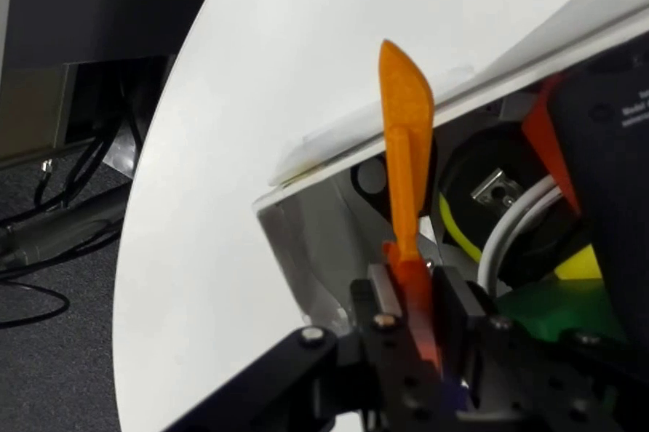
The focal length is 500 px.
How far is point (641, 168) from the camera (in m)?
0.151
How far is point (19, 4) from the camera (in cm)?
38.2
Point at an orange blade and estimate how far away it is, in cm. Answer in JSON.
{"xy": [405, 92], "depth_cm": 15.4}
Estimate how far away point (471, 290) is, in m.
0.149
